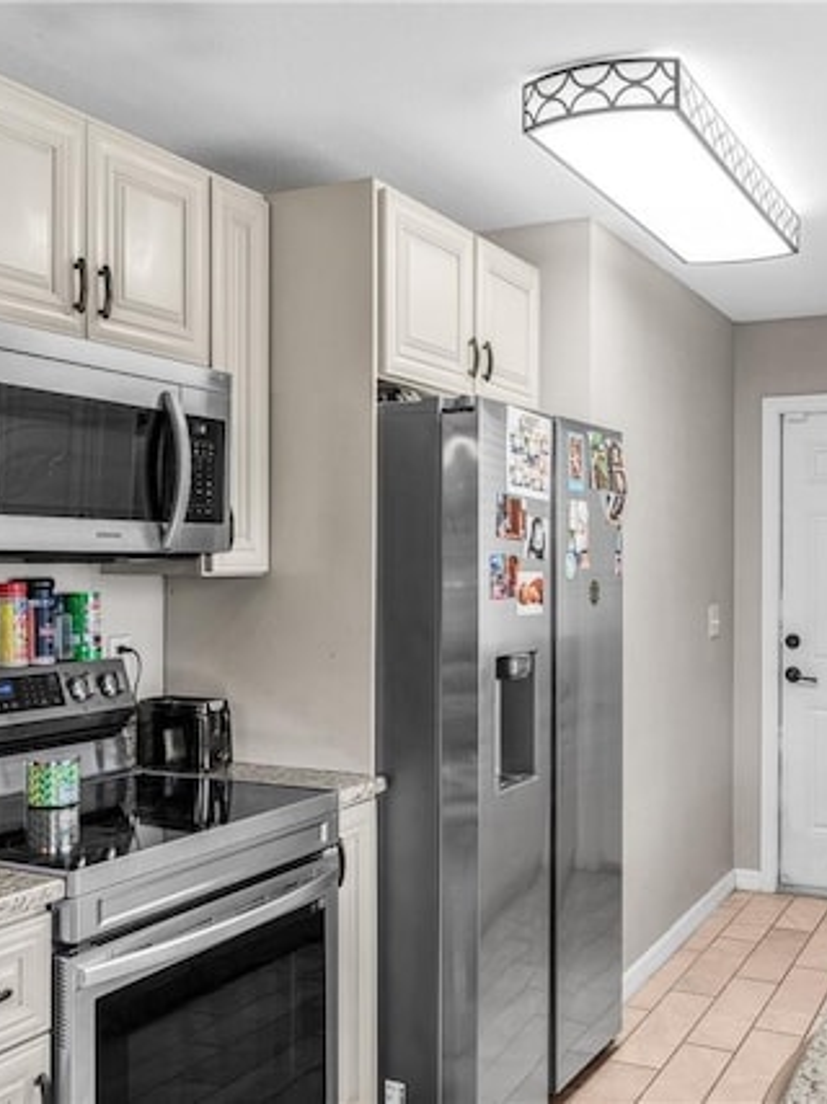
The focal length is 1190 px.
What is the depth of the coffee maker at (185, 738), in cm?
272.7
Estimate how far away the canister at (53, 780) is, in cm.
219.9
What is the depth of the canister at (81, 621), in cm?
268.1
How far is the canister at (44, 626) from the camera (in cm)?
260.4
